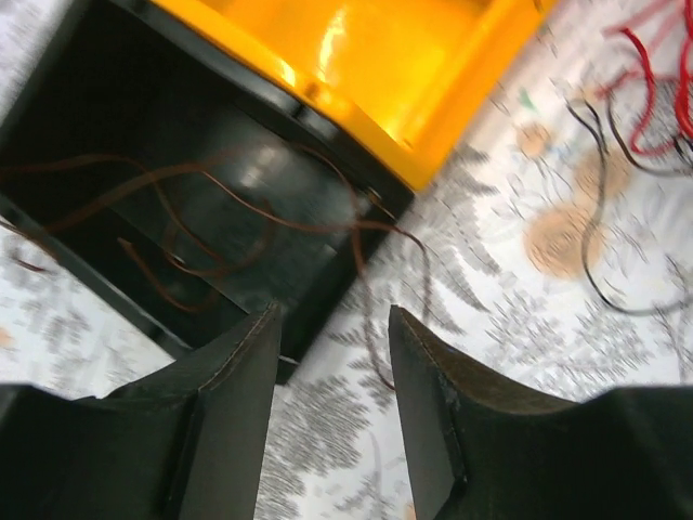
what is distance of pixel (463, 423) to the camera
~63 mm

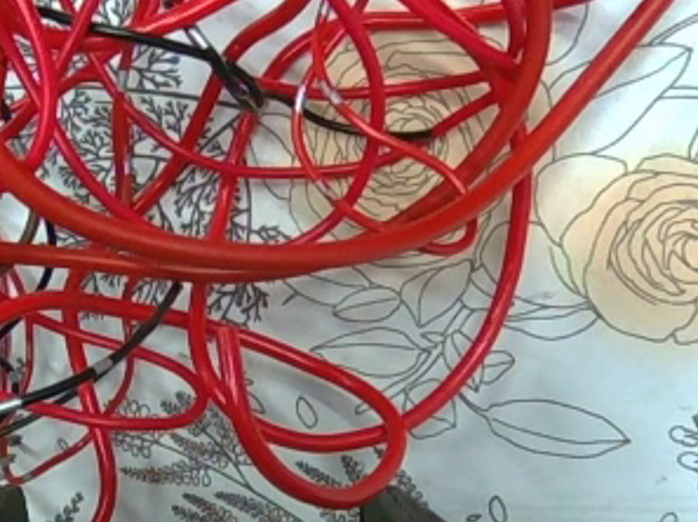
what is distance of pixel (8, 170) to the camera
~102 mm

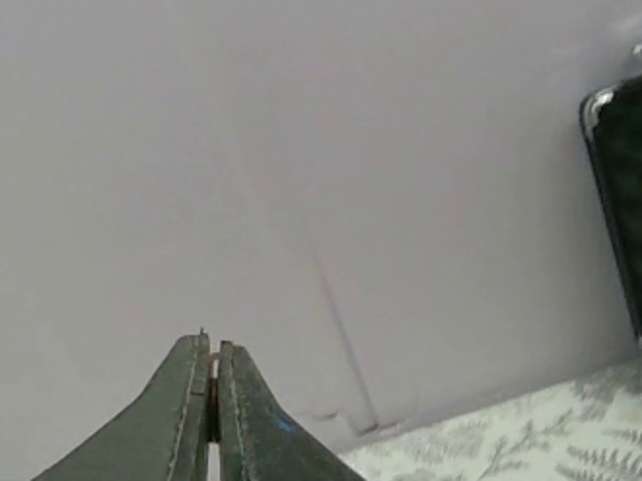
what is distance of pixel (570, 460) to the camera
~589 mm

